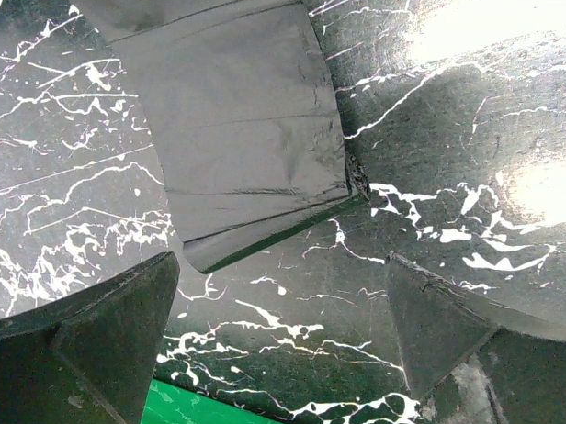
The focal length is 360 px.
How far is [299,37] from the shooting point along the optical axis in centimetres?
18.2

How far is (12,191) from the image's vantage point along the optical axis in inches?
12.46

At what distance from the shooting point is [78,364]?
78mm

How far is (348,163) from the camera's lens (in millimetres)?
193

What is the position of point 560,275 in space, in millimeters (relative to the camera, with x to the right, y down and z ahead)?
(136, 31, 173)

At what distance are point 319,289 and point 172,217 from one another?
11.2 cm

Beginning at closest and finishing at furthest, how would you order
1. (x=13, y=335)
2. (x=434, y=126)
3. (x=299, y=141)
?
(x=13, y=335) → (x=434, y=126) → (x=299, y=141)

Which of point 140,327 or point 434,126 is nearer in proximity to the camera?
point 140,327

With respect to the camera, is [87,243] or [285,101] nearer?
[285,101]

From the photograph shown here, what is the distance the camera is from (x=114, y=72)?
23.4 cm

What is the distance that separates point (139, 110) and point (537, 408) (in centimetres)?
24.6

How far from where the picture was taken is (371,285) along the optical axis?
21.3 centimetres

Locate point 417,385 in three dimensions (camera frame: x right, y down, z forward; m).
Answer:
(0.043, 0.056, 0.113)

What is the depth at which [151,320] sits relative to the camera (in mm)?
121

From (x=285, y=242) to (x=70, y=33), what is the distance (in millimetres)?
200

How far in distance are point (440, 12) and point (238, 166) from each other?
0.419 ft

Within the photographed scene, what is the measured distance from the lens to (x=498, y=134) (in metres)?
0.164

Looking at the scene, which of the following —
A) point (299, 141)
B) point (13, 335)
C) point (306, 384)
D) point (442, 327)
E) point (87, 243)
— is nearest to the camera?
point (13, 335)

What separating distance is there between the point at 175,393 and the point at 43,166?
8.79 inches

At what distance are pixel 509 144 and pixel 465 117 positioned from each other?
0.023 metres

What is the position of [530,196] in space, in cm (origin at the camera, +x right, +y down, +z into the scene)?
(11.7, -0.7, 16.7)

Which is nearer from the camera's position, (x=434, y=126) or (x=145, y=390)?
(x=145, y=390)

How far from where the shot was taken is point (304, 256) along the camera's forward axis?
22.4 cm
